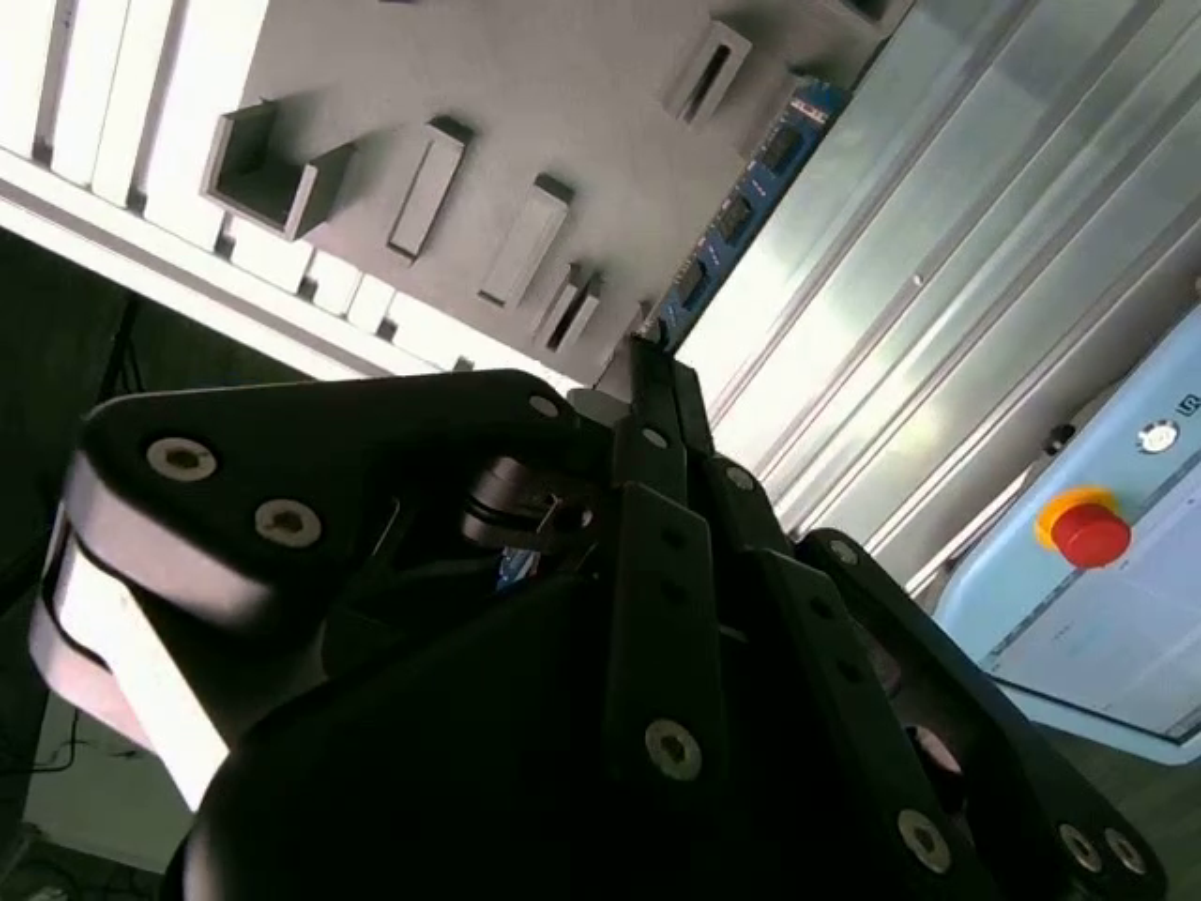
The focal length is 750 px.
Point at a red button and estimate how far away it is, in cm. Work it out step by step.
Location: (1091, 534)
Endpoints: (1065, 510), (1116, 561)
Size in pixels = sqrt((1116 - 1065)^2 + (561 - 510)^2) = 72 px
Real size: about 3.0 cm
Distance = focal length * real size / size in pixels = 750 * 3.0 / 72 = 31.2 cm
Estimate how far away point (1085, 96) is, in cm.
28.8
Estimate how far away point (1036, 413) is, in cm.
36.0
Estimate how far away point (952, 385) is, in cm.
35.4
